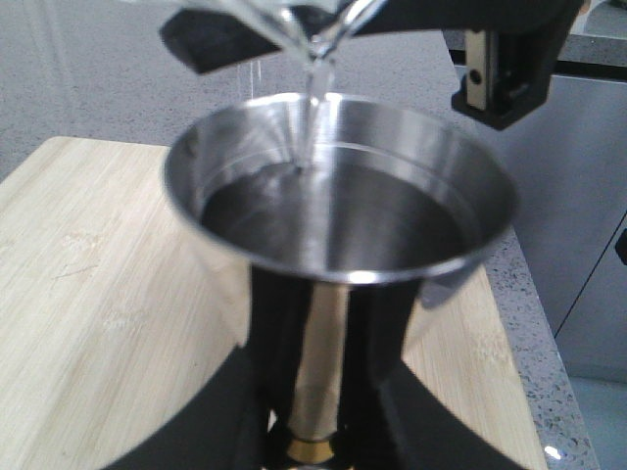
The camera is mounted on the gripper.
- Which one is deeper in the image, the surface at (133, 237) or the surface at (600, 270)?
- the surface at (600, 270)
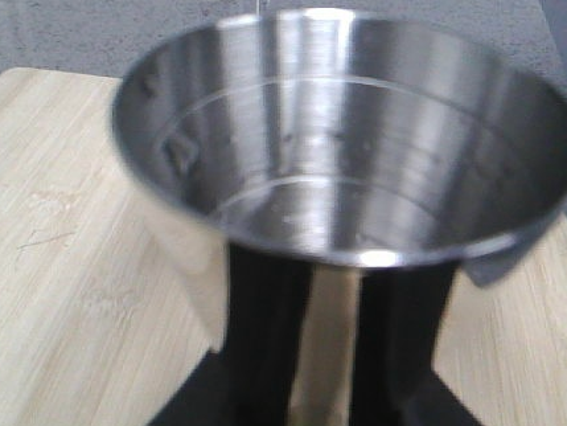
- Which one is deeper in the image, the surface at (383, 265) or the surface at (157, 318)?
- the surface at (157, 318)
